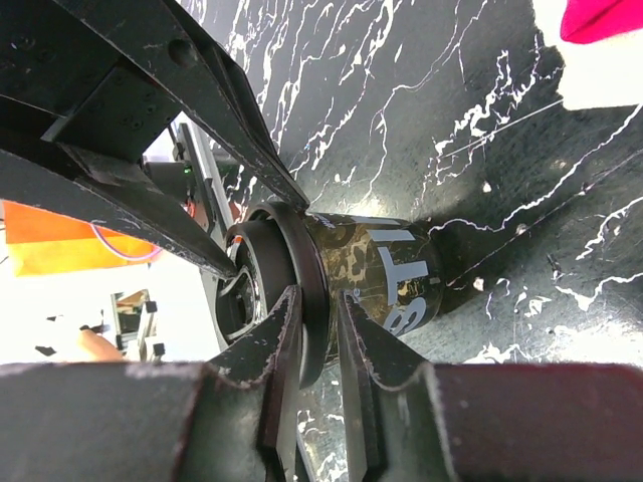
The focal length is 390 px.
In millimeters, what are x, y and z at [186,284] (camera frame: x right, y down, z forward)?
(-240, 68, 679)

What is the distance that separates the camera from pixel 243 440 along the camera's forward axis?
5.1 cm

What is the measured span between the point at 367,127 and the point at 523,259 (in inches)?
5.32

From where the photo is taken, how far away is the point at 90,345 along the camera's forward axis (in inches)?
41.20

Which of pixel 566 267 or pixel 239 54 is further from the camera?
pixel 239 54

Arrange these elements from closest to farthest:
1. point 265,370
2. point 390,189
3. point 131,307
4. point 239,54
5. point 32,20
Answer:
point 265,370 → point 32,20 → point 390,189 → point 239,54 → point 131,307

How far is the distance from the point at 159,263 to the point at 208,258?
2.462 feet

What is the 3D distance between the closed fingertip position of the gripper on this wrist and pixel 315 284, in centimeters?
0.6

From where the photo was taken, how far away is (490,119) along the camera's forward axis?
0.619 ft

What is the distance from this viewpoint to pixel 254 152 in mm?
157

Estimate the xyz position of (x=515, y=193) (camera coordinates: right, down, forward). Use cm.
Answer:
(8.8, -2.4, 18.1)

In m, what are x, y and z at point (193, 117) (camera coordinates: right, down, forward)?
(-0.049, -0.047, 0.144)

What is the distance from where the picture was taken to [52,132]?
0.152 metres

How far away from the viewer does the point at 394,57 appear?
0.238 m

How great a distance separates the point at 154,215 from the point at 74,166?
33mm

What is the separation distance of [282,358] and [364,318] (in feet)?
0.111

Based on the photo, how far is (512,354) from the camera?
189mm

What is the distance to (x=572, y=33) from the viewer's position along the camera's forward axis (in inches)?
4.65

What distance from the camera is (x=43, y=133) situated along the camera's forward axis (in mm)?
153

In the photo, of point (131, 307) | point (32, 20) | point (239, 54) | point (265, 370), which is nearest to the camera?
point (265, 370)

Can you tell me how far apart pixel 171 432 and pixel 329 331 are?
0.130 metres

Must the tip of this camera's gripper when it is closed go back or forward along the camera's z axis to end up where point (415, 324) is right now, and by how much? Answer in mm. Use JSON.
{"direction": "forward", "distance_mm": 61}

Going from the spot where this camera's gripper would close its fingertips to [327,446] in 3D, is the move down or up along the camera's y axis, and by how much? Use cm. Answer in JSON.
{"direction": "down", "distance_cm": 15.5}

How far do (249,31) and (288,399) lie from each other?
419 mm

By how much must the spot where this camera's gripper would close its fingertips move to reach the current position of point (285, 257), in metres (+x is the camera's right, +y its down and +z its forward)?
(-0.014, -0.014, 0.011)

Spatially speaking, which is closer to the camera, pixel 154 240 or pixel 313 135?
pixel 154 240

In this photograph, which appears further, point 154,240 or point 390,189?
point 390,189
